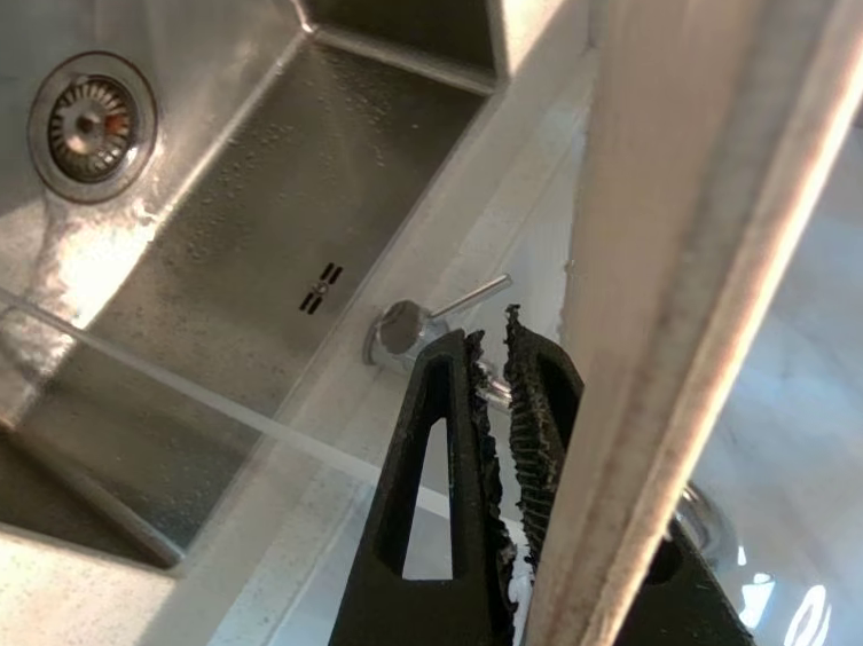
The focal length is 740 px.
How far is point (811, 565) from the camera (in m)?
0.572
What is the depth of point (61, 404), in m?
0.616
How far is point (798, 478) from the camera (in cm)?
59.9
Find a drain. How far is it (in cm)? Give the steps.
Pixel: (91, 117)
Edge pixels: (92, 53), (92, 202)
Apparent span = 202 - 53 = 149 px
True span ≈ 11.4 cm
Depth = focal length * true span / apparent span = 740 * 11.4 / 149 = 56.6 cm
